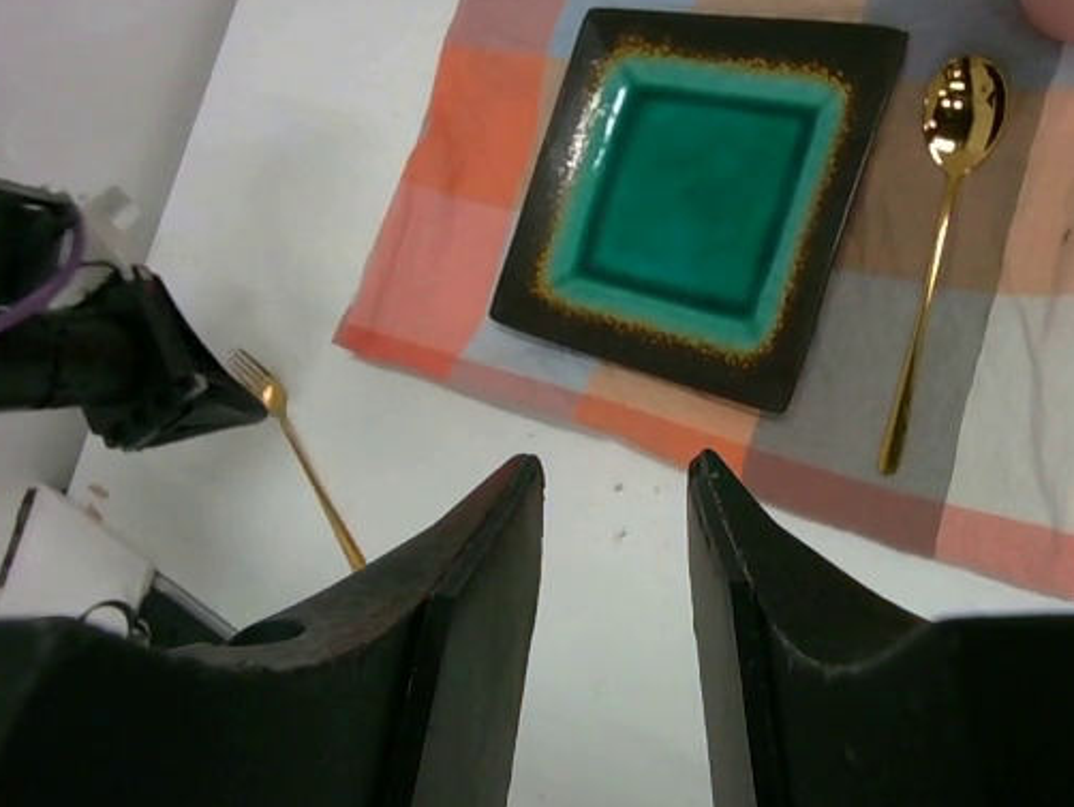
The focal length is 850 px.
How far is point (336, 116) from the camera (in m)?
0.65
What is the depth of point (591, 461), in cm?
49.6
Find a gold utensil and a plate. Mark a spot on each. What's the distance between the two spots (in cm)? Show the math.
Gold utensil: pixel (270, 401), depth ≈ 63.0 cm
Plate: pixel (709, 140), depth ≈ 48.4 cm
Offset across the image ≈ 35.4 cm
Depth offset = 63.0 - 48.4 = 14.6 cm
Straight-line distance = √(offset across the image² + depth offset²) = √(35.4² + 14.6²) = 38.3 cm
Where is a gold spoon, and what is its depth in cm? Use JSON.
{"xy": [965, 97], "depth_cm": 40.3}
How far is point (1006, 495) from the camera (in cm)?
37.8
